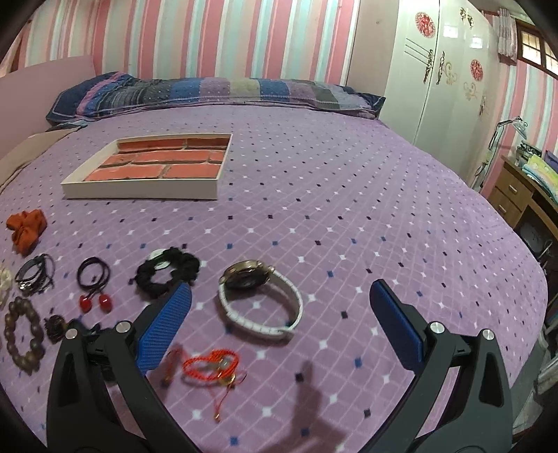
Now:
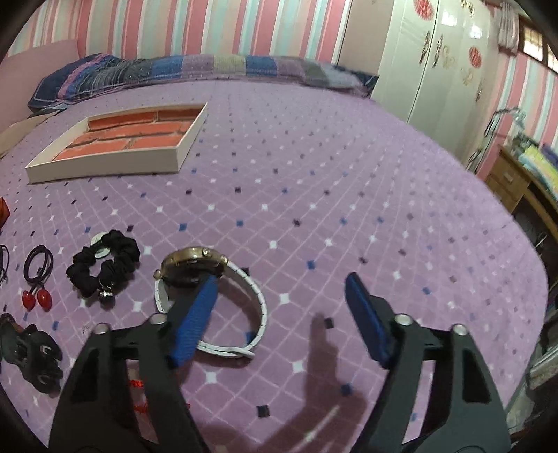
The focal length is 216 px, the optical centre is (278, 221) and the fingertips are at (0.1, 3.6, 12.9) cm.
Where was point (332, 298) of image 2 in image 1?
[346, 297]
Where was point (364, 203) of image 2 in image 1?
[371, 225]
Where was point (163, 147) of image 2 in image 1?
[205, 179]
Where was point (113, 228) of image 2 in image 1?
[170, 245]
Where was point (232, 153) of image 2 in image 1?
[260, 183]
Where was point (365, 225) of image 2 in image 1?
[371, 243]
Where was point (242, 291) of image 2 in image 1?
[281, 292]
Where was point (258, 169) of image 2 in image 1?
[284, 198]
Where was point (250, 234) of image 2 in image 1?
[283, 251]
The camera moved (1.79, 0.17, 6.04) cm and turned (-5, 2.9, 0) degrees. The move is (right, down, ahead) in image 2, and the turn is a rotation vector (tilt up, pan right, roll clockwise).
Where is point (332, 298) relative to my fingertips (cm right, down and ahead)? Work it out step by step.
Match in image 1: (346, 297)
Lens distortion: too large to triangulate
Depth by eye: about 15.2 cm
Right of the camera: about 4.1 cm
Down from the camera: about 5.8 cm
Offset = (right, down, depth) - fingertips = (4.1, 5.8, 15.2) - (0.1, 3.6, 12.9) = (4.0, 2.2, 2.3) cm
Would closing now pinch that exact spot? no
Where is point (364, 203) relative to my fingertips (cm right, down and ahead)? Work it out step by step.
Match in image 1: (371, 225)
Lens distortion: small
Without the rotation = (371, 225) rotated by (5, -2.9, 0) degrees = (358, 206)
Shift in x = 358 - 364 = -6 px, too small to triangulate
Depth by eye: about 25.6 cm
Right of the camera: about 10.9 cm
Down from the camera: about -2.3 cm
Offset = (right, down, depth) - fingertips = (10.9, -2.3, 25.6) - (0.1, 3.6, 12.9) = (10.8, -5.9, 12.7) cm
Would closing now pinch that exact spot? no
